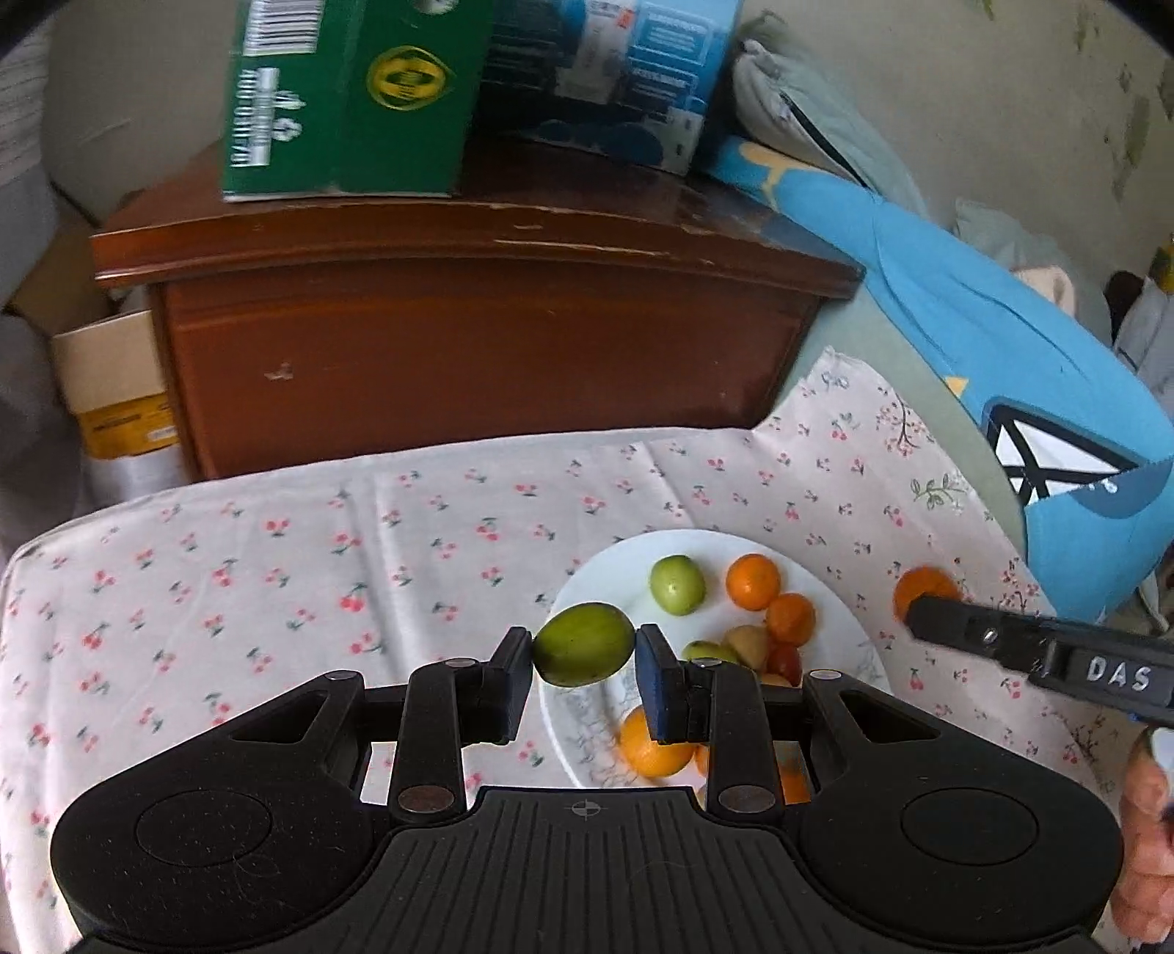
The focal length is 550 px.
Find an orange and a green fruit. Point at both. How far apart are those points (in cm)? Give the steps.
Orange: pixel (752, 577), depth ≈ 30.0 cm
Green fruit: pixel (674, 581), depth ≈ 28.5 cm
Gap in the image plane ≈ 4.8 cm
Depth gap = 30.0 - 28.5 = 1.5 cm
Straight-line distance = √(gap in the image plane² + depth gap²) = √(4.8² + 1.5²) = 5.0 cm
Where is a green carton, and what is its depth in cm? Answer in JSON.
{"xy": [352, 97], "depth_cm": 17.0}
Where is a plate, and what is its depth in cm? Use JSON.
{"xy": [585, 717], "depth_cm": 23.7}
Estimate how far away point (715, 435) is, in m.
0.425
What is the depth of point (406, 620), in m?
0.261
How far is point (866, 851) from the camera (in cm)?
4.7
